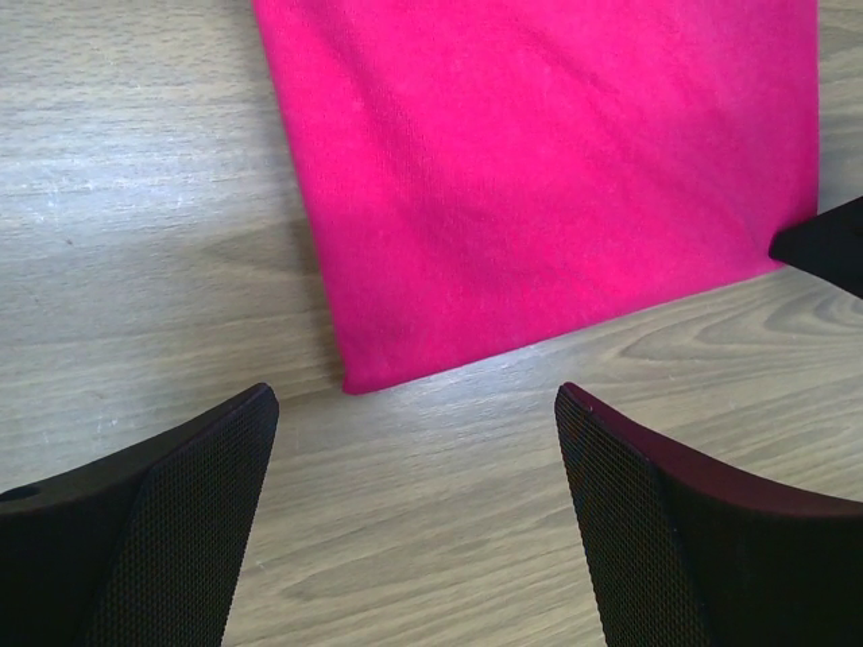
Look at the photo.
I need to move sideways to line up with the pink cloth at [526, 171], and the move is 0.040 m right.
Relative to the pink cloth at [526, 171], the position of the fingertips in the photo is lower.
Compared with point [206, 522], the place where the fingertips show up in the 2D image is higher.
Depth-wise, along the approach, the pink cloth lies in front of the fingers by 0.090 m.
